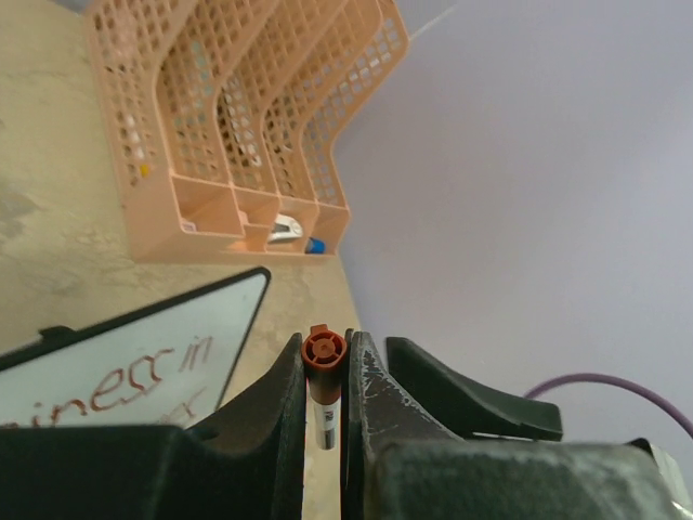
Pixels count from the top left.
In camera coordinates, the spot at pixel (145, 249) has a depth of 490 mm.
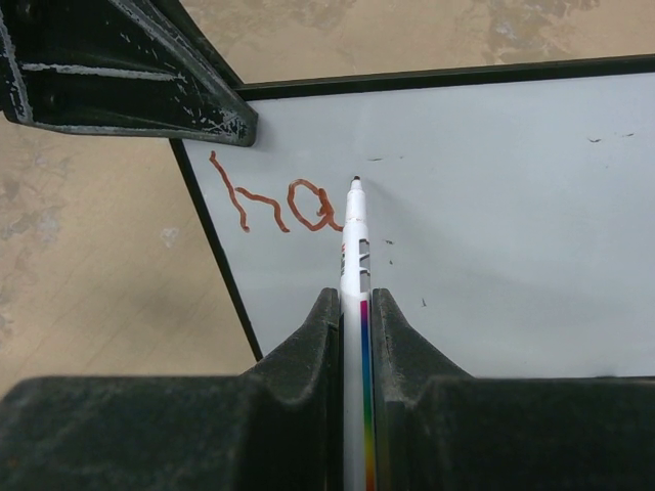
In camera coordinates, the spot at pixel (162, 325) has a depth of 360 mm.
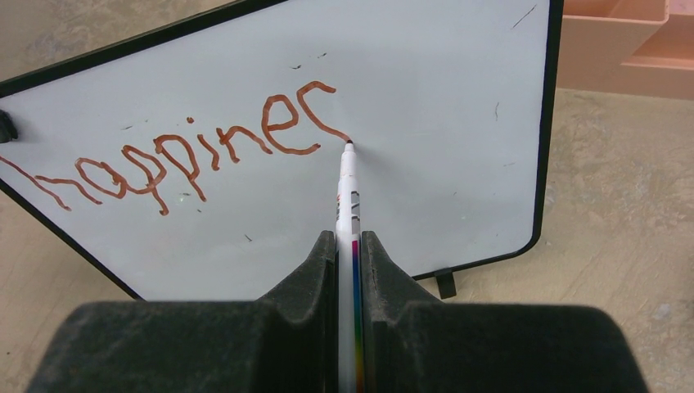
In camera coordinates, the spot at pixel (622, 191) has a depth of 288 mm.
